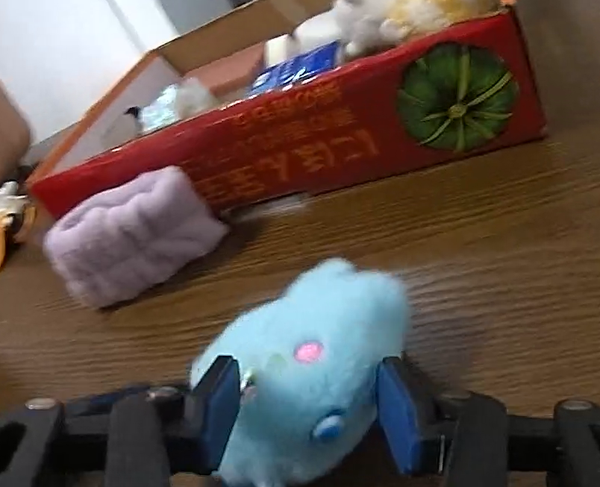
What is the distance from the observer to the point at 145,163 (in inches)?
11.91

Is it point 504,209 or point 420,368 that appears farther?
point 504,209

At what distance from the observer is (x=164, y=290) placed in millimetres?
301

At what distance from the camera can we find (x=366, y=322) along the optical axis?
0.144 meters

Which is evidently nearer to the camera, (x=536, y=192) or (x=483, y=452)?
(x=483, y=452)

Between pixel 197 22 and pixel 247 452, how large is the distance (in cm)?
309.5

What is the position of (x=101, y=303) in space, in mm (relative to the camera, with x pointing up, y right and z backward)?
(-35, -116, -308)

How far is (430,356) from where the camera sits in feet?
0.625

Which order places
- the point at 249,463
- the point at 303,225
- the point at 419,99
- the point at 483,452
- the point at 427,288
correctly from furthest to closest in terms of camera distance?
the point at 303,225
the point at 419,99
the point at 427,288
the point at 249,463
the point at 483,452

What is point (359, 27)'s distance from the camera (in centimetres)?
36.4

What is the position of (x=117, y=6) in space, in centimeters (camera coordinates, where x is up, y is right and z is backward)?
(123.0, -95.3, -259.6)

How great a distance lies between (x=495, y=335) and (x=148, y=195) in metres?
0.182

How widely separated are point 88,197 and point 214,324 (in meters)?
0.137

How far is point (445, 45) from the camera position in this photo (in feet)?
0.721

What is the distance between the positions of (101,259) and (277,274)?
98mm

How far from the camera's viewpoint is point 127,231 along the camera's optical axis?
276 millimetres

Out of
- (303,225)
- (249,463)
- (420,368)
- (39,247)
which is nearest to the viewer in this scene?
(249,463)

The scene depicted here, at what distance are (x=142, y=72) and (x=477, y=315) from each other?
390 millimetres

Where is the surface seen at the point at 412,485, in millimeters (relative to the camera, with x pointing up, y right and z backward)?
(-73, 34, -155)

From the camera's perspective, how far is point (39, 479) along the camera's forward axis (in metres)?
0.067

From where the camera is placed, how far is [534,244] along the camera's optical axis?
0.204 metres

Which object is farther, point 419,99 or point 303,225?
point 303,225

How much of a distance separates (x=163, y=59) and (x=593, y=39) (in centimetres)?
37.7
